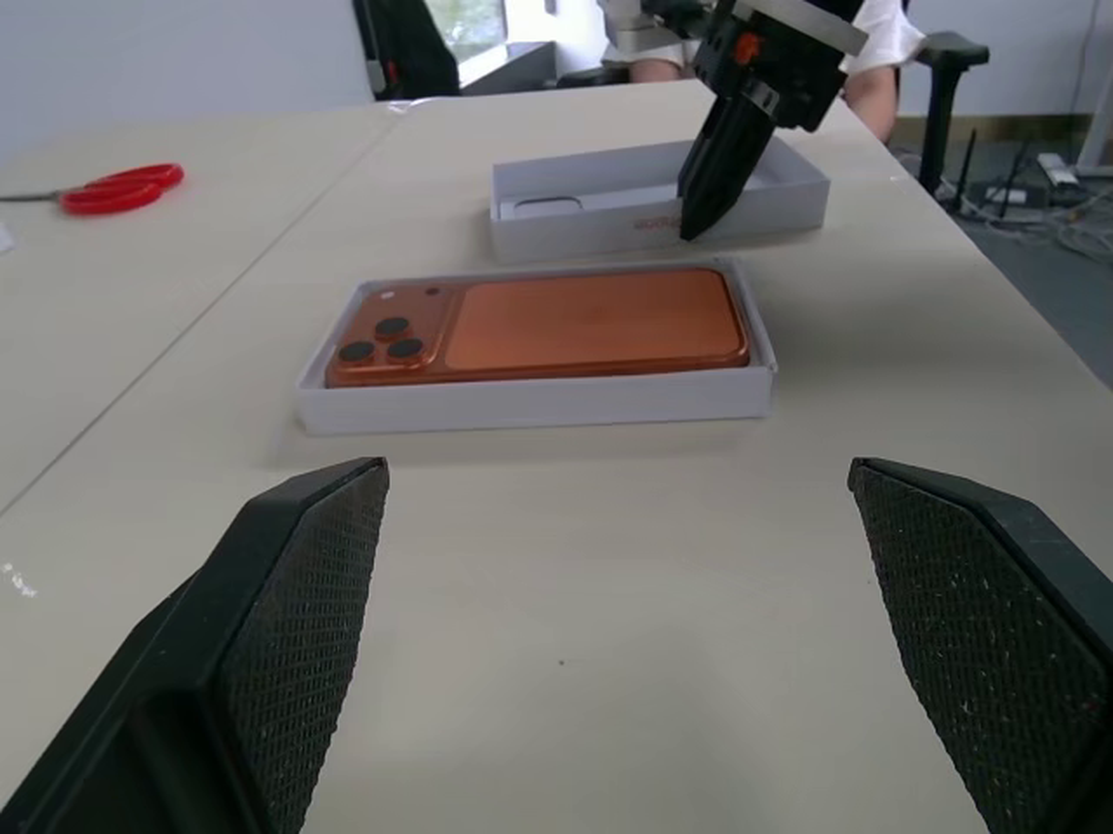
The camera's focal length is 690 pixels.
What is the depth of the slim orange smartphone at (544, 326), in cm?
27.0
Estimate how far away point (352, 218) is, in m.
0.44
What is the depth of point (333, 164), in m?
0.55
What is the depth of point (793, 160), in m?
0.40
